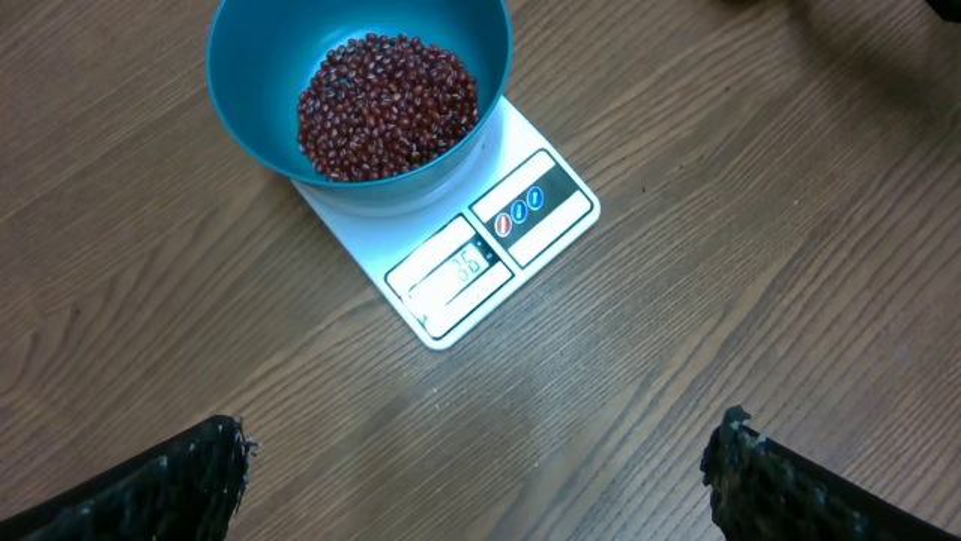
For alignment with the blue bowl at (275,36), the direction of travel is left.
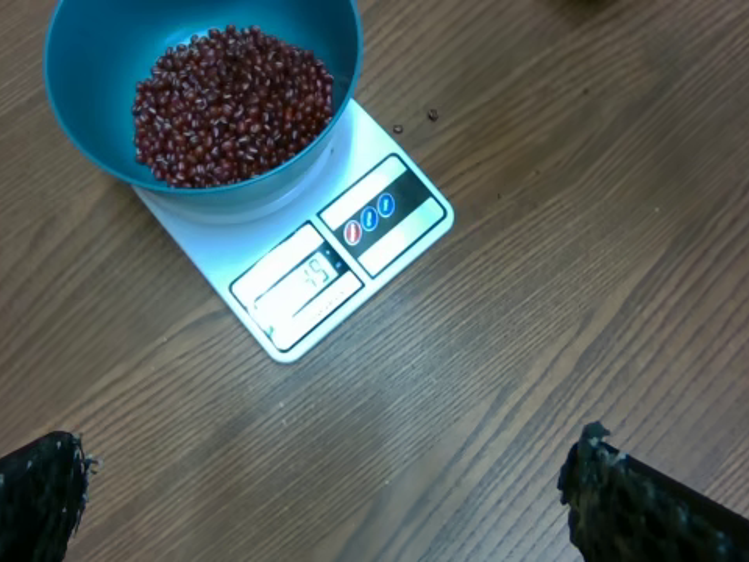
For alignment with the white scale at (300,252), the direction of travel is left.
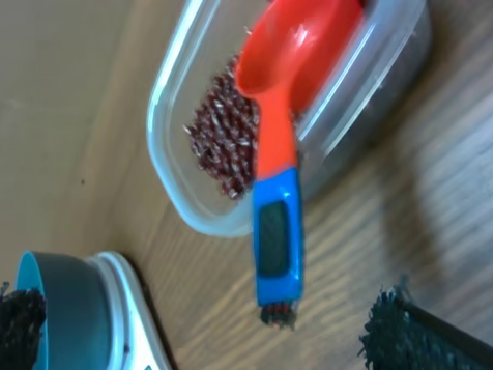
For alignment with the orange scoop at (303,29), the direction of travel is right.
